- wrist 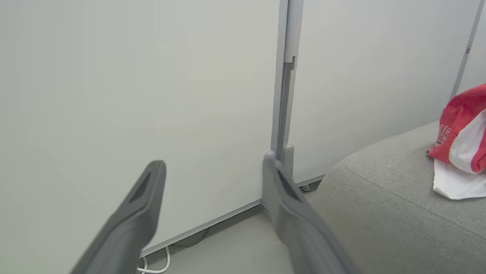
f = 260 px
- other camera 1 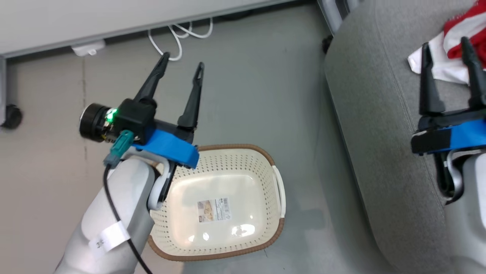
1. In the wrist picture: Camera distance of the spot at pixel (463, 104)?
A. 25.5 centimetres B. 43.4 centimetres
B.
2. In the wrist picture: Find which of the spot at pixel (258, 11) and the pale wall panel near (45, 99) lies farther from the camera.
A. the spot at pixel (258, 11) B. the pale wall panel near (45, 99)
A.
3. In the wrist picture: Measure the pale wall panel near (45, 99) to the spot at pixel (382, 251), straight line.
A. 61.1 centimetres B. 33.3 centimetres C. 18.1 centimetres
A.
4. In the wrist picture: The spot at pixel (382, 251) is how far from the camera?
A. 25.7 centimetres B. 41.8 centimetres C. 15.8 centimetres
B.
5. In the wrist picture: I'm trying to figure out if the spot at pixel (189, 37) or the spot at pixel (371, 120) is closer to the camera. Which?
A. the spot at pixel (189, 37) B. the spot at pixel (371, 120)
A.
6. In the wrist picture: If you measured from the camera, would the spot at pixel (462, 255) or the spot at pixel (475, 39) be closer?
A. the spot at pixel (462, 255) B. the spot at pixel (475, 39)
A.
